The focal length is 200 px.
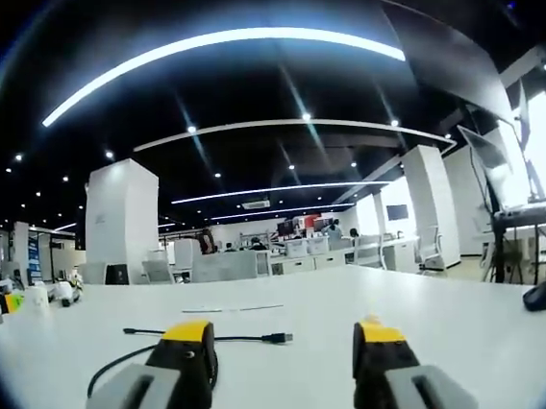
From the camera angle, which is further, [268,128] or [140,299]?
[268,128]

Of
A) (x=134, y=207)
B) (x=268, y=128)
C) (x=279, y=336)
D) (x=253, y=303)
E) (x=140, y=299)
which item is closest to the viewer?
(x=279, y=336)

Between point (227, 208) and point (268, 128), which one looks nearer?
point (268, 128)

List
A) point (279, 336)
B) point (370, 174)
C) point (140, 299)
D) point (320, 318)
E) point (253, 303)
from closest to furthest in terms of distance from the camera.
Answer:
point (279, 336) → point (320, 318) → point (253, 303) → point (140, 299) → point (370, 174)

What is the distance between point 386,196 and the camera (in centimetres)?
575.2

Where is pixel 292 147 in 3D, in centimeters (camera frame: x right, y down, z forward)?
(38.2, -114.4, 392.5)

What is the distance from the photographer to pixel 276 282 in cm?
85.6

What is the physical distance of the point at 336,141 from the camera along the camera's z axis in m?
3.716

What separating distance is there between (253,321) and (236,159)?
13.165 ft

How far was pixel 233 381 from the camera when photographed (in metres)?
0.165

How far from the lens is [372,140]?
143.19 inches

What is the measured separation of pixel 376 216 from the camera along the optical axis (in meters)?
5.717

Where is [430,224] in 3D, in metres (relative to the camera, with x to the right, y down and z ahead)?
(3.065, 0.292, 3.094)

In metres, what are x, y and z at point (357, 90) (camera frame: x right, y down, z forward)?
(1.202, -1.726, 2.481)

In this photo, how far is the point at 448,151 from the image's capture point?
3.514m

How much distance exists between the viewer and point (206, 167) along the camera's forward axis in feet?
13.840

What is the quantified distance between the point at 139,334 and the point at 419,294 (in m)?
0.624

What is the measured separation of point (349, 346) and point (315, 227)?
5352 mm

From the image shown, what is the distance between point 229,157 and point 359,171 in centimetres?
353.4

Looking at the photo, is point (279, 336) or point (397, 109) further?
point (397, 109)

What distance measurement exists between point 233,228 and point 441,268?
4.987 meters

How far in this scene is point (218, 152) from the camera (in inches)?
147.71

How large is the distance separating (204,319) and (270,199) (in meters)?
5.125
